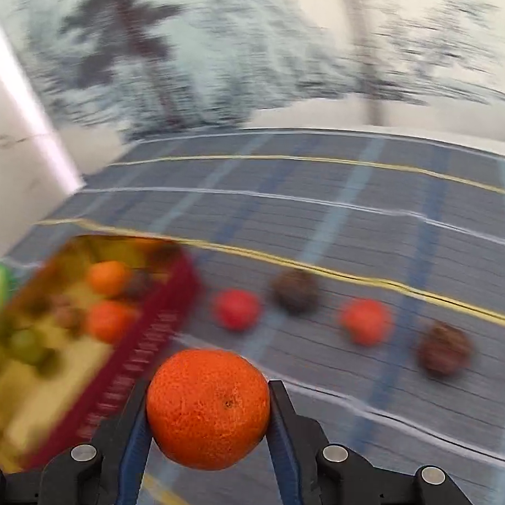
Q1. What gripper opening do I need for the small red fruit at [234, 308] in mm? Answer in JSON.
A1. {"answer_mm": 37}

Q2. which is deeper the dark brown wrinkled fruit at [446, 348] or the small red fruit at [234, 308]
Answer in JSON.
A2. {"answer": "small red fruit"}

